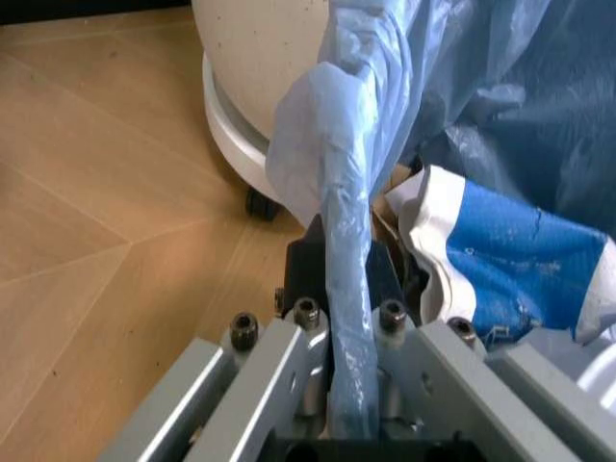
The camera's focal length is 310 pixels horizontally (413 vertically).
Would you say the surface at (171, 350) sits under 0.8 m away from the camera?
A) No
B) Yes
B
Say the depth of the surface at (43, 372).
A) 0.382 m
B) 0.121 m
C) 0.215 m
A
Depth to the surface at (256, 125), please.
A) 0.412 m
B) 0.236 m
A
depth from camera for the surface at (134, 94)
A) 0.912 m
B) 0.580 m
B
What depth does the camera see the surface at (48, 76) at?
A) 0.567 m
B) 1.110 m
A
